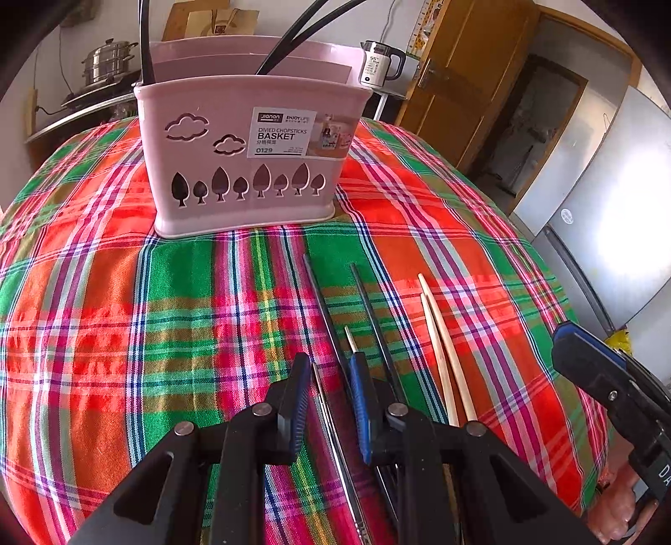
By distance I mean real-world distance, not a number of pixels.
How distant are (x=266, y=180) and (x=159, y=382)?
0.139 metres

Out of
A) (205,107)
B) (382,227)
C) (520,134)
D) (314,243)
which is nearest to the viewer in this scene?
(205,107)

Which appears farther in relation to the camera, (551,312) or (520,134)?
(520,134)

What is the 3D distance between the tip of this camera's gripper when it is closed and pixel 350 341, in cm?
1.7

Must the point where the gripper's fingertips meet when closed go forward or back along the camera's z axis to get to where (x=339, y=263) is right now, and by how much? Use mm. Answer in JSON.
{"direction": "forward", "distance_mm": 45}

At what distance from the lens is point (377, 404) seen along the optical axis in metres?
0.080

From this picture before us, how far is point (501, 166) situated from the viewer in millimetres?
2640

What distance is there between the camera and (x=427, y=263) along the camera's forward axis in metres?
0.199

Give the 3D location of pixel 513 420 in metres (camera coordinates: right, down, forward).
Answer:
(0.128, 0.090, 0.133)

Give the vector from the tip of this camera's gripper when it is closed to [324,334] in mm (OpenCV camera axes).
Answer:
(-4, -12, 11)

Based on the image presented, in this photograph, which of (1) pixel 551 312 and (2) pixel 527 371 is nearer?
(2) pixel 527 371

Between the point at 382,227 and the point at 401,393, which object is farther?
the point at 382,227

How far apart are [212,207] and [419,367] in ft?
0.556

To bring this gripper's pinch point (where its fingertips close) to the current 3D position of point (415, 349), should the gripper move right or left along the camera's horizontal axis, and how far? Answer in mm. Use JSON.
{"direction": "right", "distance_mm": 51}

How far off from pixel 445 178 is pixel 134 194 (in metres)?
0.402

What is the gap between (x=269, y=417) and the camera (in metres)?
0.073

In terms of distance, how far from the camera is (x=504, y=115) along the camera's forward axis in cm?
196.8

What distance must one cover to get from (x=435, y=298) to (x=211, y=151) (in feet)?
0.590

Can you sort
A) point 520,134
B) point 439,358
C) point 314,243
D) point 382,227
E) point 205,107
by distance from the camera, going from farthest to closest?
point 520,134 → point 382,227 → point 314,243 → point 439,358 → point 205,107

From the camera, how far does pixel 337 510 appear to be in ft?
0.287

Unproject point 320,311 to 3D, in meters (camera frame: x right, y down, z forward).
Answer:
(-0.007, 0.010, 0.149)

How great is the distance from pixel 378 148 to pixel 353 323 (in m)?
0.318

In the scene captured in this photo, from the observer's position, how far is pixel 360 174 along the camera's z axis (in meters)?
0.266

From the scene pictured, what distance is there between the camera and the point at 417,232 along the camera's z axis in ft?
0.722

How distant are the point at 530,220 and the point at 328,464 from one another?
2.976m

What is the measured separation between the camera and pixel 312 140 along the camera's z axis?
14.3 cm

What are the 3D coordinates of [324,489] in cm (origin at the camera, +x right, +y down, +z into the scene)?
(-0.4, 8.9, 9.3)
